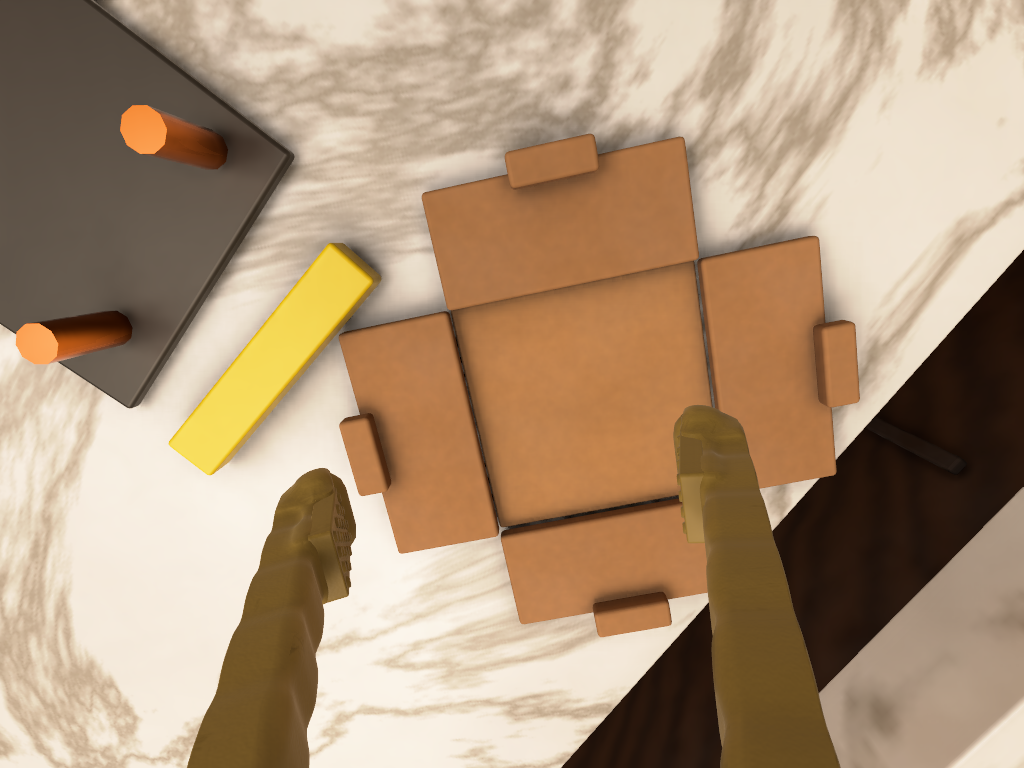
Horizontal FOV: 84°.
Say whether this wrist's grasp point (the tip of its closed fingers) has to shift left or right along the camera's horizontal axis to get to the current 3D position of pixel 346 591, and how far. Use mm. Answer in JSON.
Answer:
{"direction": "left", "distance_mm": 40}

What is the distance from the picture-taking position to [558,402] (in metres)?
0.263

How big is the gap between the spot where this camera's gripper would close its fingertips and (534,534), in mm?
109

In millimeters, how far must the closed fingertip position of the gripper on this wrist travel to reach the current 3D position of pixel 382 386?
104

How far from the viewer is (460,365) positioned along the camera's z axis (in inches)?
9.96

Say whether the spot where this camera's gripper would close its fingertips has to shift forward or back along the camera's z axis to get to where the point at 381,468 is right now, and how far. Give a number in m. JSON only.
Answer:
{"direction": "forward", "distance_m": 0.082}

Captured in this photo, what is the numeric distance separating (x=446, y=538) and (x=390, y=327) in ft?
0.340

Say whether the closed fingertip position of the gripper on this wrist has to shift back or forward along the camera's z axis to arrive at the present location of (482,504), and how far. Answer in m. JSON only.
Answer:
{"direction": "forward", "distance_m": 0.095}

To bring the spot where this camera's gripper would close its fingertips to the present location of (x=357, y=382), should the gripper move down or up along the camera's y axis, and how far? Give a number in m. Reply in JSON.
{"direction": "up", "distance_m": 0.028}

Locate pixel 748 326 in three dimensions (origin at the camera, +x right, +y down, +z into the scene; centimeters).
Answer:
(10.2, -2.5, 24.5)

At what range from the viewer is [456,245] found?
0.238m

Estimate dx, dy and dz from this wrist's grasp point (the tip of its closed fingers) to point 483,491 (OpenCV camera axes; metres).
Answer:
(-0.013, 0.023, 0.094)

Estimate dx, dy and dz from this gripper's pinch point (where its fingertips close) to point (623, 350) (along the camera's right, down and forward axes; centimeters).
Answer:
(5.1, -4.3, 8.6)

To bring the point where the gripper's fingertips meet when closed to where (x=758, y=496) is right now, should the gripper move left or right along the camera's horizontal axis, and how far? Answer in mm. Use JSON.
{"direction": "right", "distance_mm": 51}

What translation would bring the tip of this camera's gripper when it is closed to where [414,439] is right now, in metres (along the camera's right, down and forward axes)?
(-0.044, -0.002, 0.088)

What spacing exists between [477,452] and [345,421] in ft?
0.198

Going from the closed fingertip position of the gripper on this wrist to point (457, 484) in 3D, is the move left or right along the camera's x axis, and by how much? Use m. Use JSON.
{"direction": "left", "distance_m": 0.025}

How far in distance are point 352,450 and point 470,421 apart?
54 millimetres

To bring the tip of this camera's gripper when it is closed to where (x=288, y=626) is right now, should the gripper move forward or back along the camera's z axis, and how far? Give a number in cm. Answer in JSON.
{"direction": "back", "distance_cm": 7.0}

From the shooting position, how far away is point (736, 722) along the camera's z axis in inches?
2.65
